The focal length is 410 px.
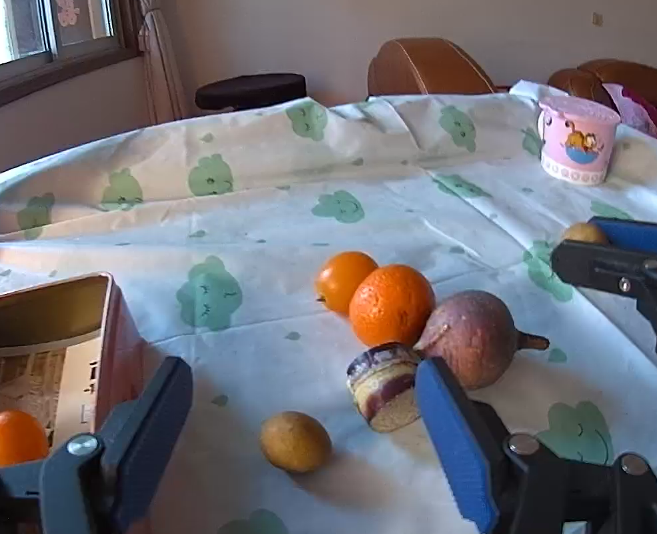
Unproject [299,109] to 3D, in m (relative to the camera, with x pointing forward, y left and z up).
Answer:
(0.428, 0.030, 0.174)

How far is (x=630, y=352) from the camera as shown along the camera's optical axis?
0.191 m

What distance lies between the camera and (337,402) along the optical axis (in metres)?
0.187

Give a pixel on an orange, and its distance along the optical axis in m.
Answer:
(13, 438), 0.129 m

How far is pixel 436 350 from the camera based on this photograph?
172 mm

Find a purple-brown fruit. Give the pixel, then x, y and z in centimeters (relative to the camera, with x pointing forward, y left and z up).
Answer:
(471, 337), at (16.3, -6.1, -3.0)

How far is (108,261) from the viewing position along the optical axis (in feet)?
0.935

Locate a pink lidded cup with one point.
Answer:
[578,143]

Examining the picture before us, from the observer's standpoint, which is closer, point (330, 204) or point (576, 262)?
point (576, 262)

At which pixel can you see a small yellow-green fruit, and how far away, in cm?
(296, 441), 14.7 cm

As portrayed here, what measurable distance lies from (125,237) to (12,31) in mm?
1593

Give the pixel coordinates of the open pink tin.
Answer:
(101, 310)

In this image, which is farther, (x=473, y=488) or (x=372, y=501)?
(x=372, y=501)

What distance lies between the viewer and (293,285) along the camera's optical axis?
26.2 cm

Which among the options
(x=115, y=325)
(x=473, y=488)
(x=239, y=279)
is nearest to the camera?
(x=473, y=488)

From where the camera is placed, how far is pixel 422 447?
0.164m

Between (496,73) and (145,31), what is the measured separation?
2136 mm

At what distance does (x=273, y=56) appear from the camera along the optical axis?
2.237m

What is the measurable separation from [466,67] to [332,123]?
43.87 inches

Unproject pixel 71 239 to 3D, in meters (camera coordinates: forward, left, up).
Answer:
(0.313, 0.229, 0.024)

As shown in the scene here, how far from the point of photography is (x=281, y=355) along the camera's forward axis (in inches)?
8.40

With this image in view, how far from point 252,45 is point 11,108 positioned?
1557mm
